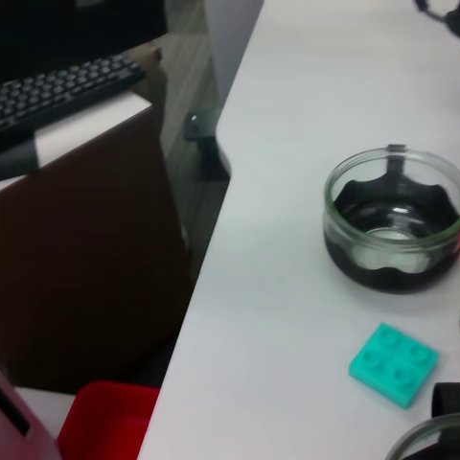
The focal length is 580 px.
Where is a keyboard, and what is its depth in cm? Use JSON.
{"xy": [33, 96], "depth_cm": 82.5}
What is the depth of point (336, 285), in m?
0.319
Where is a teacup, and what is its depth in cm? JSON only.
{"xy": [398, 218], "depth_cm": 34.2}
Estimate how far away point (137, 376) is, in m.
1.142
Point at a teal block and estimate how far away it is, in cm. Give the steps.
Pixel: (395, 364)
Opposite edges: (376, 391), (410, 336)
Apparent size = √((410 − 376)² + (391 − 336)²) = 65 px
Physical size ≈ 3.2 cm
Distance = focal length × physical size ÷ apparent size = 580 × 3.2 ÷ 65 = 28.6 cm
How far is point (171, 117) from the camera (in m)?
1.637
